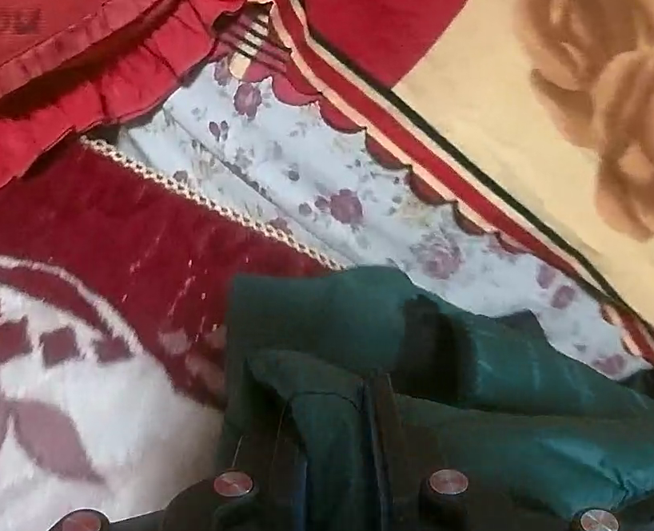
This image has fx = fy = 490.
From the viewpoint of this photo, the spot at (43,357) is 23.0 cm away.
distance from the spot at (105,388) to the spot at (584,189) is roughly 32.3 cm
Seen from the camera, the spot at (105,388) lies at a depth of 23.1 cm.
